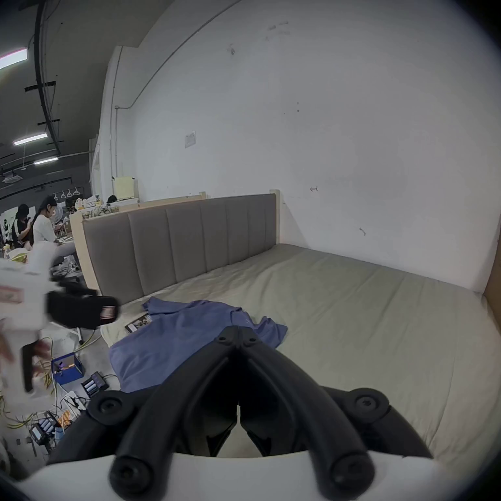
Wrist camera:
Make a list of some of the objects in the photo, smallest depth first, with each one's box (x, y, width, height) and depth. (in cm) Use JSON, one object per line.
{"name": "blue t-shirt", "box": [109, 297, 179, 95], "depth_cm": 39.1}
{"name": "gray upholstered headboard", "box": [83, 193, 194, 111], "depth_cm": 63.9}

